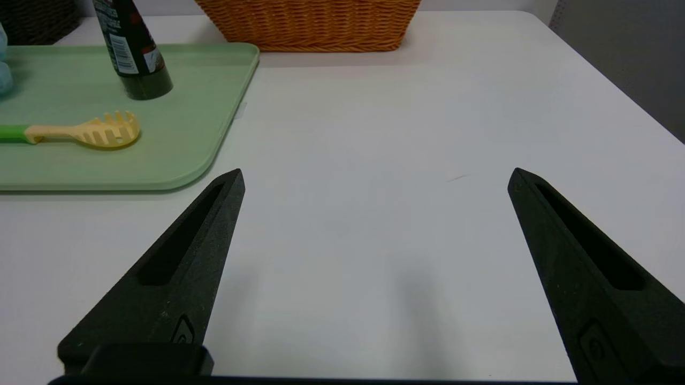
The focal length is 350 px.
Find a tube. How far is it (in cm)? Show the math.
Location: (131, 47)
Edge pixels: (110, 54), (152, 38)
Size in the image = √((152 - 110)² + (54 - 38)²) = 45 px
Physical size ≈ 4.3 cm
Depth = focal length × physical size / size in the image = 350 × 4.3 / 45 = 33.4 cm
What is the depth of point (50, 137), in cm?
31.6
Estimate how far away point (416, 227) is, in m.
0.24
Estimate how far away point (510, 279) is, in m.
0.20
